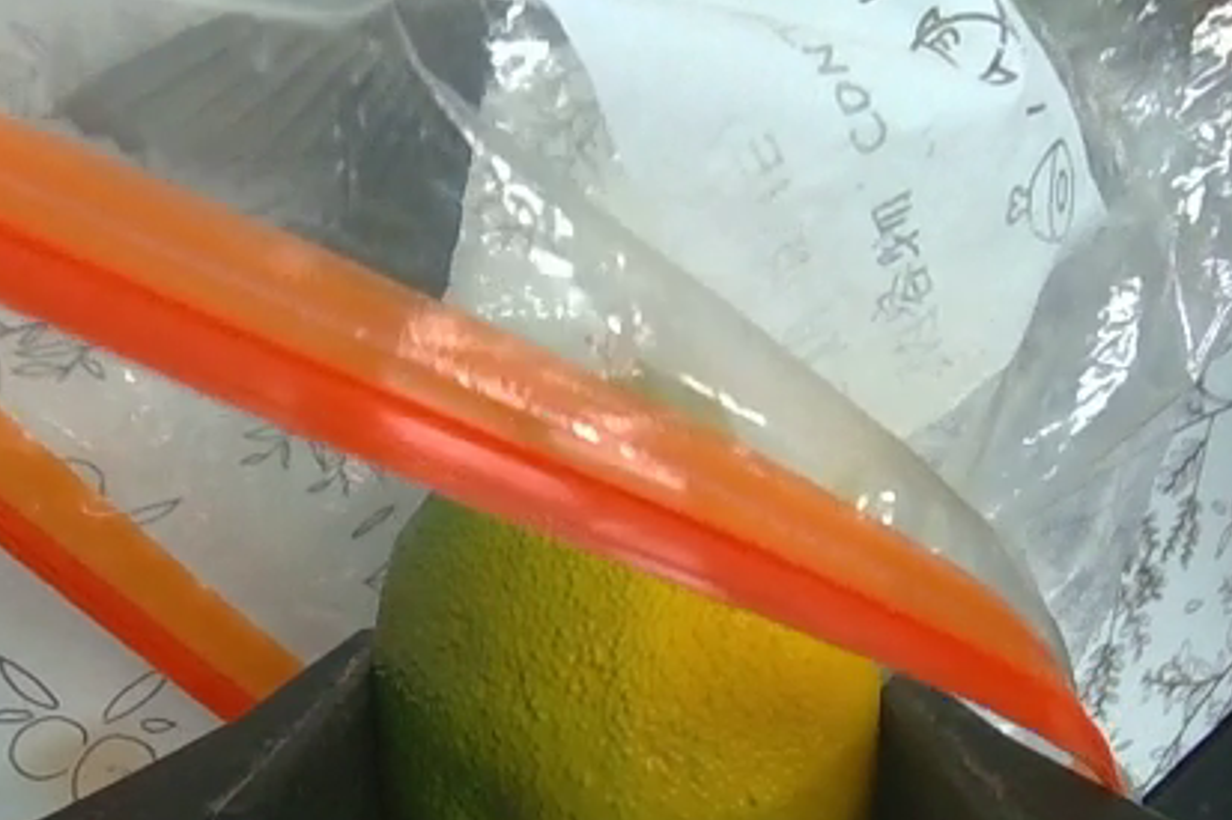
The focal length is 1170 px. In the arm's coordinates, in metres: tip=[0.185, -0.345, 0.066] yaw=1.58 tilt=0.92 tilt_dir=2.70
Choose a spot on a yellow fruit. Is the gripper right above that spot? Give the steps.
Yellow fruit: pixel (633, 764)
Going straight down, the gripper lands at: (622, 665)
Error right in the picture ≈ -0.017 m
Error up in the picture ≈ -0.002 m
Picture right, in the arm's axes = (cos(yaw), sin(yaw)) = (cos(1.58), sin(1.58)) = (-0.009, 1.000)
Picture up, in the arm's axes = (-sin(yaw), cos(yaw)) = (-1.000, -0.009)
Move = error right × picture right + error up × picture up = -0.017 × (-0.009, 1.000) + (-0.002) × (-1.000, -0.009) = (0.002, -0.017) m
Target = tip + move = (0.185, -0.345) + (0.002, -0.017) = (0.187, -0.362) m
Length of the move = √(0.002² + (-0.017)²) = 0.017 m
Lined up (within 0.02 m)? 0.017 < 0.02, so yes
